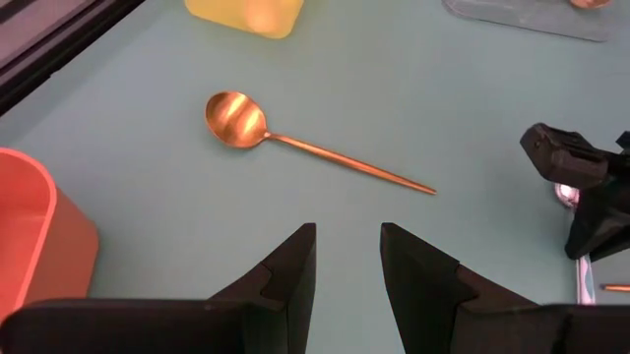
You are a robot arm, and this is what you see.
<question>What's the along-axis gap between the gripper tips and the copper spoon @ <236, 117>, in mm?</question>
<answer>Approx. 161 millimeters.</answer>
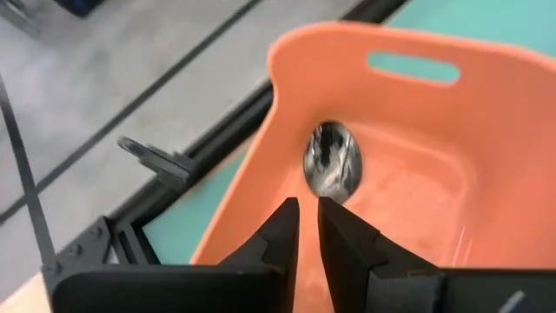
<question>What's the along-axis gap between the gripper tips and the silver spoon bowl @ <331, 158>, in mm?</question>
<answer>Approx. 74 millimeters.</answer>
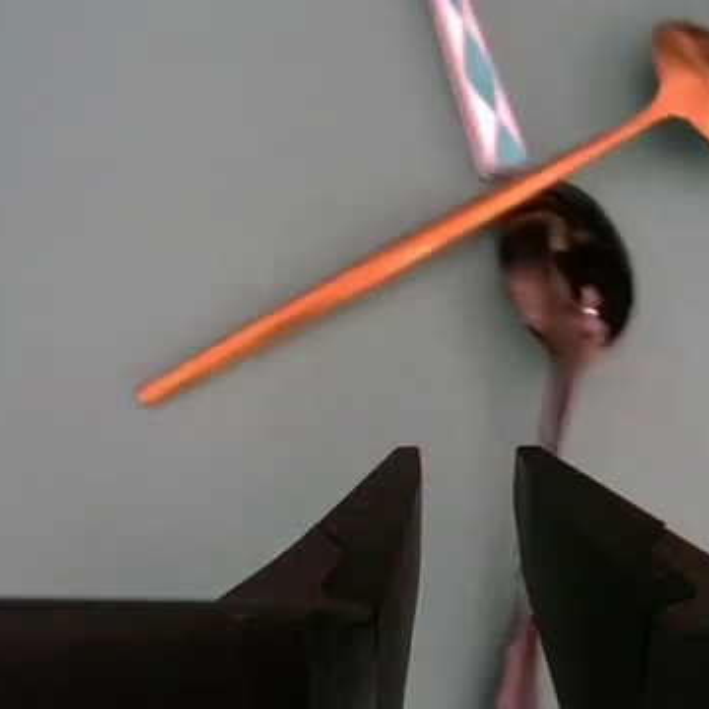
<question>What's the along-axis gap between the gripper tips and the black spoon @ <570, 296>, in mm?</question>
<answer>Approx. 62 millimeters.</answer>
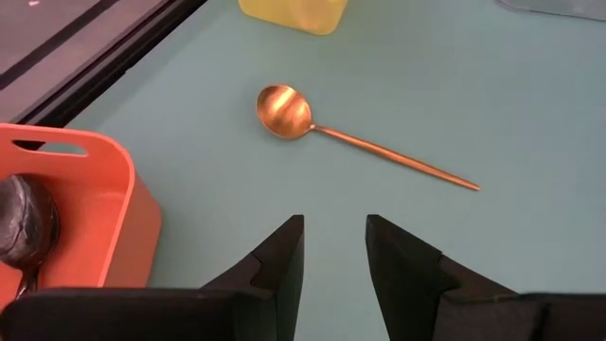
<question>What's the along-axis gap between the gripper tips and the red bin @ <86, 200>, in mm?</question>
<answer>Approx. 124 millimeters.</answer>
